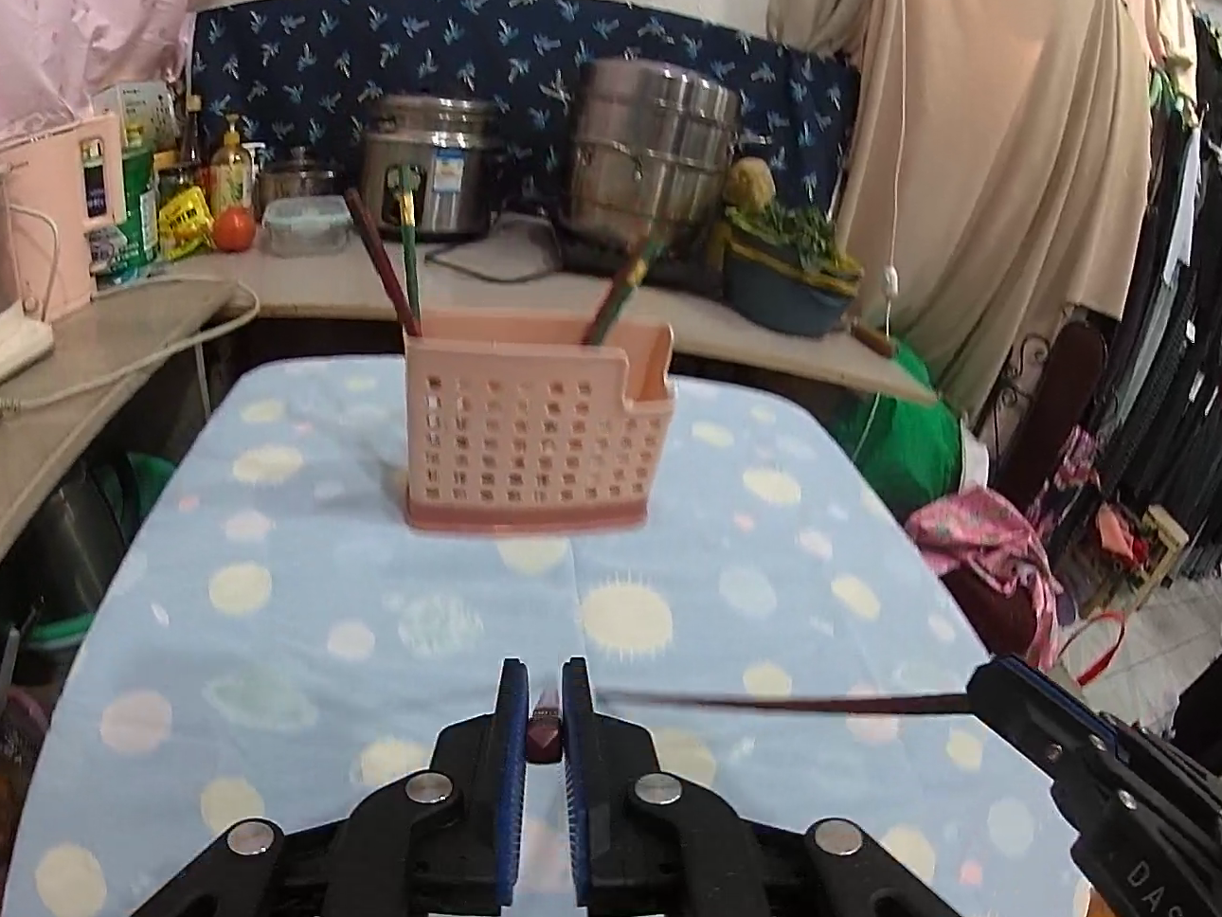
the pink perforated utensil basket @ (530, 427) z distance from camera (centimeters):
37.4
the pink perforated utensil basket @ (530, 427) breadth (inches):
7.1
